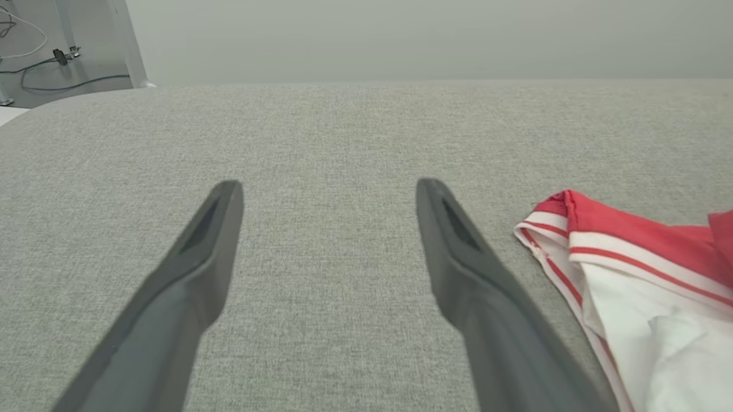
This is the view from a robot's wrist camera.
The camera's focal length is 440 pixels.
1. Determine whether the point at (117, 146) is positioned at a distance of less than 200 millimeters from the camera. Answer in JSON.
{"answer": false}
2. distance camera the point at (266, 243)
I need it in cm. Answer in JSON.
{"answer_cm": 24.9}
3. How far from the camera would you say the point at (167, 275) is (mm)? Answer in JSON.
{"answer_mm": 72}
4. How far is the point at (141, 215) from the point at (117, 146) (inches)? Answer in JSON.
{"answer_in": 3.9}
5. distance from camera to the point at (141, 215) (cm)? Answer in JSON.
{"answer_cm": 26.4}
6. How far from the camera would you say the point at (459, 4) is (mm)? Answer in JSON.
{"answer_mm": 589}
